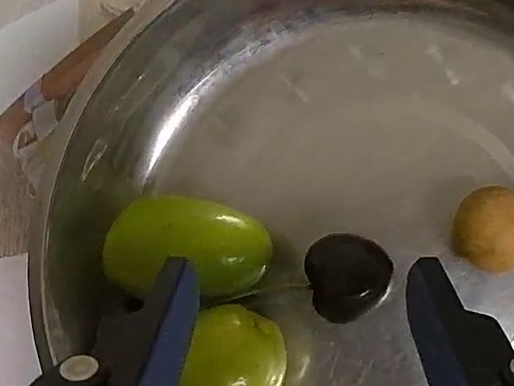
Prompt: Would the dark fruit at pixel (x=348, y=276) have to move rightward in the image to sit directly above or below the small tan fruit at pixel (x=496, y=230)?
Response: Yes.

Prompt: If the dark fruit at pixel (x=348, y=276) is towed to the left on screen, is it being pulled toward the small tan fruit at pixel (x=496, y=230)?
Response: No.

